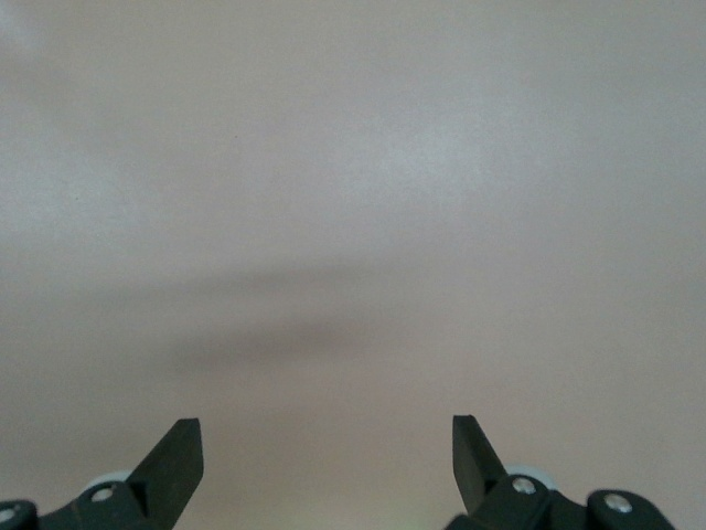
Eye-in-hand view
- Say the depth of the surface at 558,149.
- 59.0 centimetres.
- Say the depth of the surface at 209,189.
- 60.8 centimetres.
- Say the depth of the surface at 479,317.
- 62.9 centimetres.
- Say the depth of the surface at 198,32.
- 57.5 centimetres.
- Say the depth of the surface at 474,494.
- 12.5 centimetres.
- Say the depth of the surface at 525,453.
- 66.1 centimetres.
